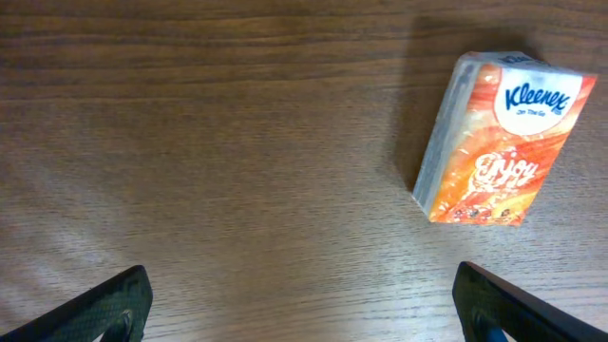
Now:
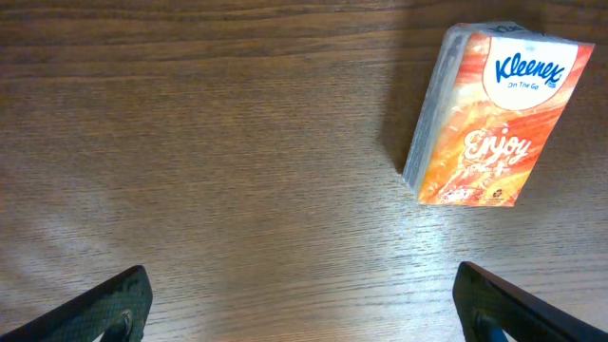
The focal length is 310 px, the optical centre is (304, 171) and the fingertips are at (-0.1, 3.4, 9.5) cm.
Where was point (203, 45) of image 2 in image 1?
[226, 69]
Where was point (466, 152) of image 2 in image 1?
[477, 174]
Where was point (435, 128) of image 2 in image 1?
[447, 151]
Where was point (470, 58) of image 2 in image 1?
[482, 87]
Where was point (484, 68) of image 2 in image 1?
[494, 97]
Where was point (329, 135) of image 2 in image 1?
[342, 155]
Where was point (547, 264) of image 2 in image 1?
[551, 280]
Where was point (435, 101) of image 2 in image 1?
[447, 125]
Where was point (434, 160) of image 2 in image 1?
[445, 181]
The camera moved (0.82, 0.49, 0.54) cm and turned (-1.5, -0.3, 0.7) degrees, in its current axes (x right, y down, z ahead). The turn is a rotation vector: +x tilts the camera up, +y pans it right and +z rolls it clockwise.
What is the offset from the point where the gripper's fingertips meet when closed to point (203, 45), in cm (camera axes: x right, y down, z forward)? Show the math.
Match in image 1: (226, 69)
Lens distortion: small
With the camera's turn undone = (226, 69) rotated by (1.5, 0.3, -0.7) degrees = (226, 61)
Parallax in x = 226 - 203 = 23 px
Pixels from centre = 226 - 304 = -78 px
Depth = (focal length × move right - pixels from centre × move ahead) / parallax = (310 × 0.82 - (-78) × 0.54) / 23 = (254.2 - (-42.12)) / 23 = 296.32 / 23 = 12.9 cm
Right of the camera = (x - centre x) × depth / focal length = (203 - 304) × 12.9 / 310 = -4.2 cm
Down from the camera = (y - centre y) × depth / focal length = (45 - 171) × 12.9 / 310 = -5.2 cm
Offset = (right, down, depth) - fingertips = (-4.2, -5.2, 12.9) - (-0.1, 3.4, 9.5) = (-4.1, -8.6, 3.4) cm
Would the fingertips close on that exact spot? no
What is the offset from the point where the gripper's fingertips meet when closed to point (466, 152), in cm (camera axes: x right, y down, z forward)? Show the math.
Match in image 1: (477, 174)
Lens distortion: small
With the camera's turn undone = (477, 174) rotated by (1.5, 0.3, -0.7) degrees = (479, 164)
Parallax in x = 479 - 466 = 13 px
Pixels from centre = 479 - 304 = 175 px
Depth = (focal length × move right - pixels from centre × move ahead) / parallax = (310 × 0.82 - 175 × 0.54) / 13 = (254.2 - 94.5) / 13 = 159.7 / 13 = 12.3 cm
Right of the camera = (x - centre x) × depth / focal length = (466 - 304) × 12.3 / 310 = 6.4 cm
Down from the camera = (y - centre y) × depth / focal length = (152 - 171) × 12.3 / 310 = -0.8 cm
Offset = (right, down, depth) - fingertips = (6.4, -0.8, 12.3) - (-0.1, 3.4, 9.5) = (6.5, -4.2, 2.8) cm
Would the fingertips close on that exact spot? no
